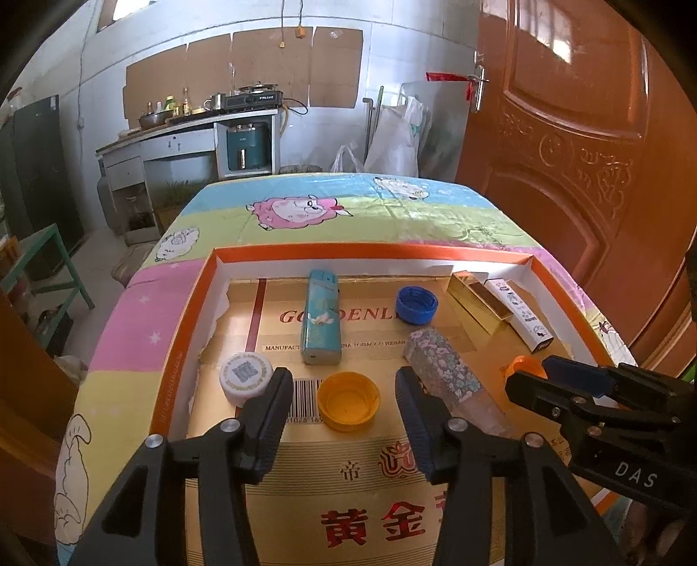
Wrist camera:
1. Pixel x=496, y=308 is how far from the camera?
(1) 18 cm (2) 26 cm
(1) 18 cm
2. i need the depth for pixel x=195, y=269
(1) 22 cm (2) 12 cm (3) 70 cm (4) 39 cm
(1) 22 cm
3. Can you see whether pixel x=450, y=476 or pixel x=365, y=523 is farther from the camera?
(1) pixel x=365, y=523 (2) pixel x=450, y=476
(1) pixel x=365, y=523
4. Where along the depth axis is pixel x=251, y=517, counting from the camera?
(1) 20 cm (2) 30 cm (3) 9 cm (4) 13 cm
(3) 9 cm
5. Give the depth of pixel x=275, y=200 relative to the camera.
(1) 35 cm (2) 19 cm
(1) 35 cm
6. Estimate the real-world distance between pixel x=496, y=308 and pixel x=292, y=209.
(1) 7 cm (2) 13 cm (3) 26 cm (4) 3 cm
(3) 26 cm
